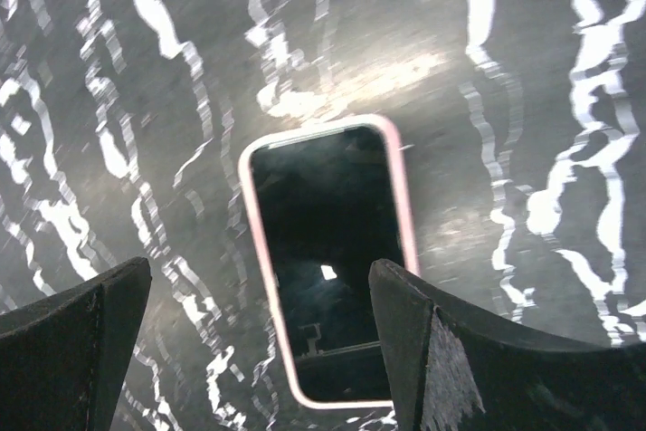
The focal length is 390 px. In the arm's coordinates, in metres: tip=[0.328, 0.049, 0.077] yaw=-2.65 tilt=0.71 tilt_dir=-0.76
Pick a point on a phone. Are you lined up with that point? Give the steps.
Phone: pixel (321, 172)
Where the gripper would land if lowered vertically: (288, 234)
Offset right in the picture ≈ 0.016 m
Offset up in the picture ≈ 0.031 m
Picture right, in the arm's axes = (cos(yaw), sin(yaw)) = (cos(-2.65), sin(-2.65)) = (-0.882, -0.472)
Picture up, in the arm's axes = (-sin(yaw), cos(yaw)) = (0.472, -0.882)
Move = offset right · picture right + offset up · picture up = 0.016 · (-0.882, -0.472) + 0.031 · (0.472, -0.882) = (0.001, -0.035) m
Goal = tip + move = (0.328, 0.049) + (0.001, -0.035) = (0.329, 0.014) m
Length of the move = √(0.001² + (-0.035)²) = 0.035 m
Lined up (within 0.02 m)? 0.035 ≥ 0.02, so no
